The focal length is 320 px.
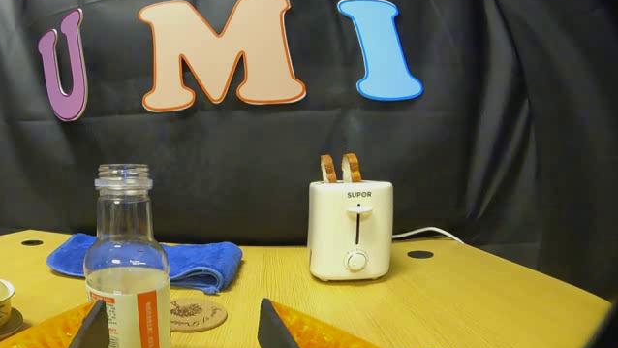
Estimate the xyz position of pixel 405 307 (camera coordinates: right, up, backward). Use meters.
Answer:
(0.140, -0.185, -0.353)

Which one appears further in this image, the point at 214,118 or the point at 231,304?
the point at 214,118

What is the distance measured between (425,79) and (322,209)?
0.46 m

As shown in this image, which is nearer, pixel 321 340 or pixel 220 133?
pixel 321 340

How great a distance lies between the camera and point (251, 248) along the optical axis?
2.206 ft

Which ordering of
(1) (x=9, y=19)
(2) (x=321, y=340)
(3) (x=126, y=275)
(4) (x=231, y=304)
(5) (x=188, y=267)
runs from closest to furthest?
1. (2) (x=321, y=340)
2. (3) (x=126, y=275)
3. (4) (x=231, y=304)
4. (5) (x=188, y=267)
5. (1) (x=9, y=19)

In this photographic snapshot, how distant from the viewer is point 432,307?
0.34 metres

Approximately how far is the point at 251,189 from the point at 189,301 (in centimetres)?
35.6

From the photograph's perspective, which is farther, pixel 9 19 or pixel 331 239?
pixel 9 19

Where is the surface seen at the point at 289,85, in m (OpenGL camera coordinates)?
(-0.034, 0.216, -0.656)

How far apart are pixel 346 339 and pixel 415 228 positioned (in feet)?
2.11

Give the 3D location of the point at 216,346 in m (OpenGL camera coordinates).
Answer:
(-0.073, -0.194, -0.253)

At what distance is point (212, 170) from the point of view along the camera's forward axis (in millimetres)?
654

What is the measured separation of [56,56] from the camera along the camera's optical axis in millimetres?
573

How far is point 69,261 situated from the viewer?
370 millimetres

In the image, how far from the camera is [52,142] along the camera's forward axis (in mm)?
591

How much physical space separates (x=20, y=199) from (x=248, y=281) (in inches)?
28.42

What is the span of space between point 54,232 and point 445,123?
106.9 cm

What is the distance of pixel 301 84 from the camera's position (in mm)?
659

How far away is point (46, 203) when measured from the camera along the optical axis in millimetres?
606

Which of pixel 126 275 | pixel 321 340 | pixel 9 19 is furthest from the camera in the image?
pixel 9 19

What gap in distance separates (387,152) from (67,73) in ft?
2.74

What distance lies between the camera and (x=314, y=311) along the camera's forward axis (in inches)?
13.97
